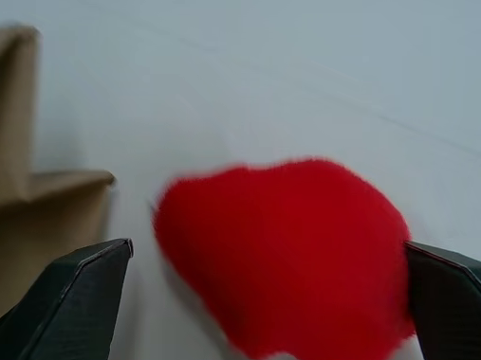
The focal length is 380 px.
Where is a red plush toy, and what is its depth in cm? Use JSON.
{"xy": [288, 261], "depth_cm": 8.9}
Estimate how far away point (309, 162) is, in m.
0.110
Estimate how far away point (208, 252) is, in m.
0.095
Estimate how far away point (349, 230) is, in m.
0.094
